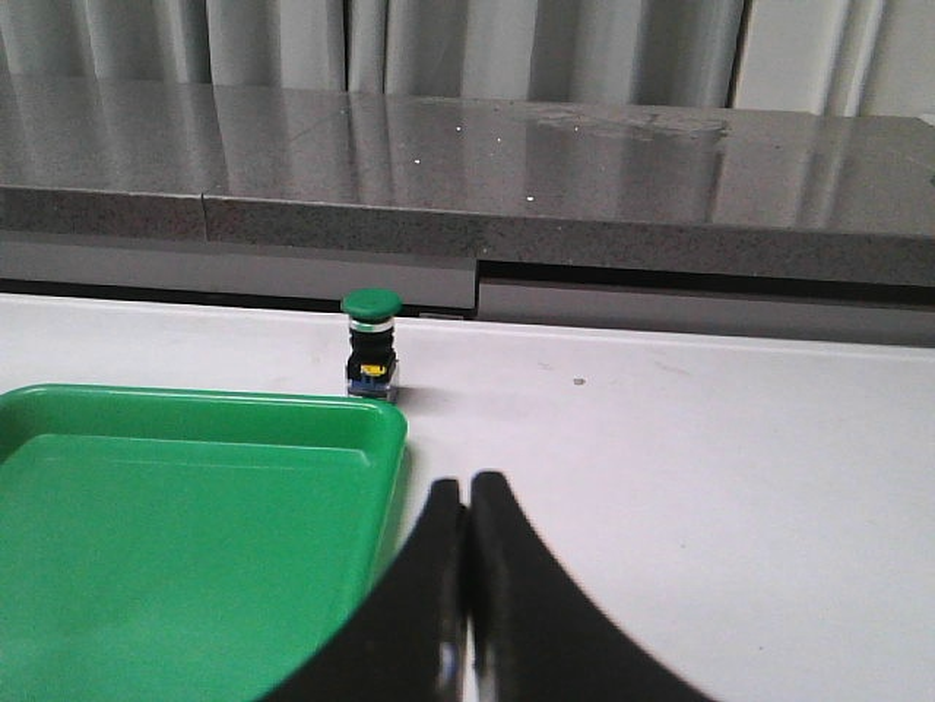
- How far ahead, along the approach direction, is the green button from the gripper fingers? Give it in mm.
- The remaining forward travel before the fingers are even with the green button is 342 mm.
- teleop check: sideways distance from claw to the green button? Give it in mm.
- The left/right displacement of the green button relative to the tool tip is 61 mm left.
